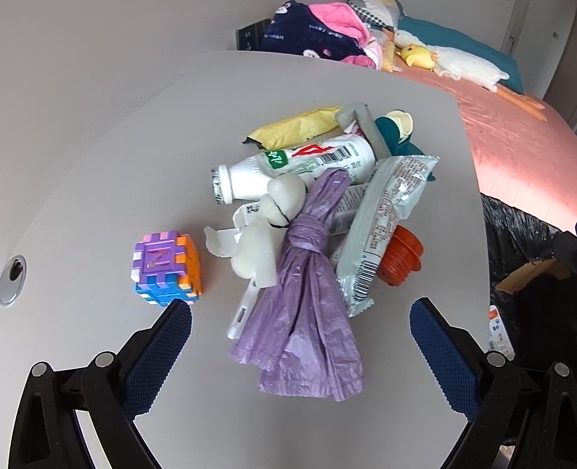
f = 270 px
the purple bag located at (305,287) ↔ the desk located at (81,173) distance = 31.6 cm
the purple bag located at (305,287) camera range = 16.1 cm
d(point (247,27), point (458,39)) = 165.5 cm
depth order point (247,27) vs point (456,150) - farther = point (247,27)
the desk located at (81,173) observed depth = 26.7 cm
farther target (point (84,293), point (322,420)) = point (84,293)
